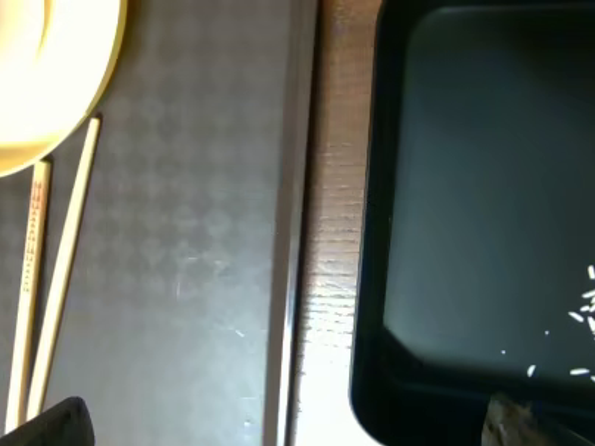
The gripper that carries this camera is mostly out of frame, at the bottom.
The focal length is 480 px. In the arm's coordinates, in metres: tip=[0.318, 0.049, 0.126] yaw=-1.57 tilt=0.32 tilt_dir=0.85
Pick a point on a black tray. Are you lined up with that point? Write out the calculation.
Black tray: pixel (542, 97)
Going straight down, the gripper lands at: (350, 275)
Offset right in the image ~ 0.073 m
Offset up in the image ~ 0.078 m
Image right, in the arm's axes = (cos(yaw), sin(yaw)) = (cos(-1.57), sin(-1.57)) = (0.001, -1.000)
Image up, in the arm's axes = (-sin(yaw), cos(yaw)) = (1.000, 0.001)
Move = offset right * image right + offset up * image up = 0.073 * (0.001, -1.000) + 0.078 * (1.000, 0.001) = (0.078, -0.073) m
Target = tip + move = (0.318, 0.049) + (0.078, -0.073) = (0.396, -0.024) m
Length of the move = sqrt(0.078**2 + (-0.073)**2) = 0.107 m
Lined up (within 0.02 m)? 0.107 >= 0.02, so no
